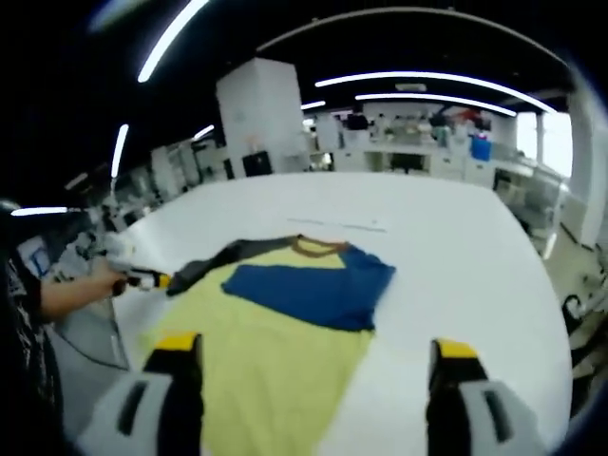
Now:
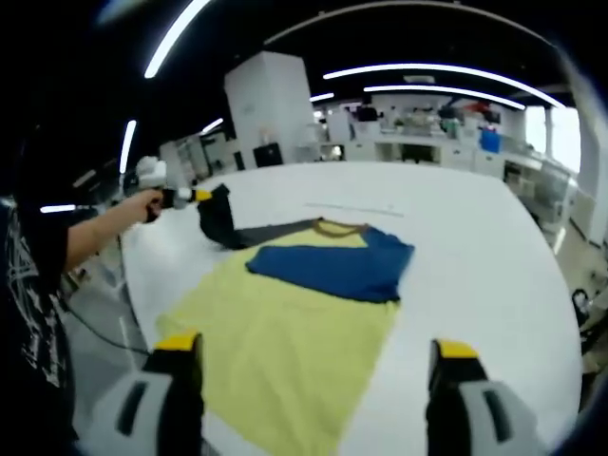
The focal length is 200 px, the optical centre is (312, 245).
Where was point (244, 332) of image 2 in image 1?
[218, 356]
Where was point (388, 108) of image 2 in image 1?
[377, 116]
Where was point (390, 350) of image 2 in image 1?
[362, 381]
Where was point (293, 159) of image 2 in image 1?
[282, 168]
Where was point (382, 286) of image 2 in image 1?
[358, 312]
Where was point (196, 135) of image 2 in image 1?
[187, 141]
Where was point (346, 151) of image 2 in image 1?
[335, 160]
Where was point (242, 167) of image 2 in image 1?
[231, 176]
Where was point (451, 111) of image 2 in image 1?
[442, 119]
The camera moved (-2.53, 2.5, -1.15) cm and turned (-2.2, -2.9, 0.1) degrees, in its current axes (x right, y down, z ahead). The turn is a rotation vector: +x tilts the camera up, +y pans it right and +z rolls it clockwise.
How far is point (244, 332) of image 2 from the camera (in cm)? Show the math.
Match in image 1: (218, 356)
Lens distortion: too large to triangulate
Depth ≈ 25.6 cm
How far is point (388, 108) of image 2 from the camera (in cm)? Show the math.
Match in image 1: (377, 116)
Lens distortion: too large to triangulate
Depth ≈ 483.7 cm
